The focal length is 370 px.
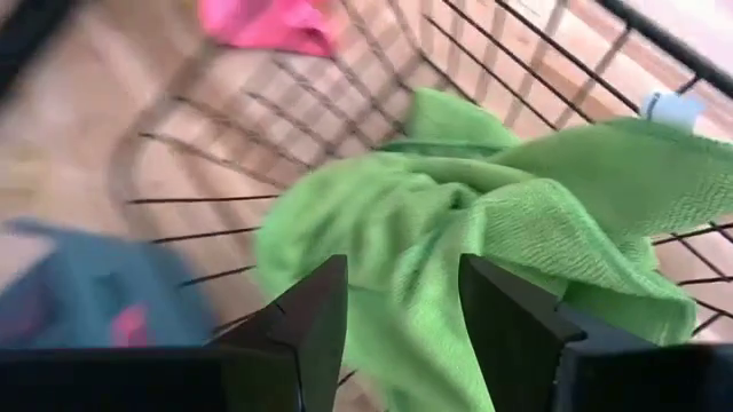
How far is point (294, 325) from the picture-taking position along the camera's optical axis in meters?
0.065

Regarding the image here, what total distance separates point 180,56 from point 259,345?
380mm

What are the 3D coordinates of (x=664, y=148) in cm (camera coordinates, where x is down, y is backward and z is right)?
(-2.2, -13.8, 11.1)

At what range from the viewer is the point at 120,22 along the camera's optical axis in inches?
15.23

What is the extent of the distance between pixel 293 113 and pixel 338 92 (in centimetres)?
4.3

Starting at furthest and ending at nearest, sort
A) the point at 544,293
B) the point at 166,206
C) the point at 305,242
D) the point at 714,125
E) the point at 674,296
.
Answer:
the point at 166,206 > the point at 714,125 > the point at 305,242 > the point at 674,296 > the point at 544,293

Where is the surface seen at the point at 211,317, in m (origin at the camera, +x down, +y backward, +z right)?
(0.094, -0.313, -0.135)

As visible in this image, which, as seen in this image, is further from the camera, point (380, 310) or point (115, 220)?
point (115, 220)

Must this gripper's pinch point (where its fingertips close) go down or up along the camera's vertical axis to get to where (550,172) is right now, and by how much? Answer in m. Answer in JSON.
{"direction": "up", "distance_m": 0.035}

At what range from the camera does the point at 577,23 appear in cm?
25.0

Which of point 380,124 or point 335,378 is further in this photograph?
point 380,124

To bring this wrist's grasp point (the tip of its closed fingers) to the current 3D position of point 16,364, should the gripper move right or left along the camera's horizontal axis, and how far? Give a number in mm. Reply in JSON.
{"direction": "left", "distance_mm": 43}

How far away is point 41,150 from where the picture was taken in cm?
40.4

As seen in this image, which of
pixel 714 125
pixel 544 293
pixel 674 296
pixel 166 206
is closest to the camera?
pixel 544 293

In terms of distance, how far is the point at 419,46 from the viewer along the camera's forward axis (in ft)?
0.927

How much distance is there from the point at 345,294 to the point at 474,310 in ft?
0.108

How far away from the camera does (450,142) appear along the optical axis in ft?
0.799

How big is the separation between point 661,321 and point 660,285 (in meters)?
0.016

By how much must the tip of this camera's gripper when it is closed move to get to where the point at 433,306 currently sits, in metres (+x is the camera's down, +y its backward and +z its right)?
(0.023, -0.045, 0.016)

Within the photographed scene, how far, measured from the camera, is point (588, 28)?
0.811 ft

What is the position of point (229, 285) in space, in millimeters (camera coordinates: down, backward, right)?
(66, -312, -119)

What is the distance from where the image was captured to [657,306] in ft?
0.475

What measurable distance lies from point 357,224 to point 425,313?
2.13 inches

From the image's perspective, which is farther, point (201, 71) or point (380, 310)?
point (201, 71)

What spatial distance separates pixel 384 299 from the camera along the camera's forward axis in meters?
0.169

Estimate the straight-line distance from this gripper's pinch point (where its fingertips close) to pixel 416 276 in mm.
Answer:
54

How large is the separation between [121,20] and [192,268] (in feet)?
0.918
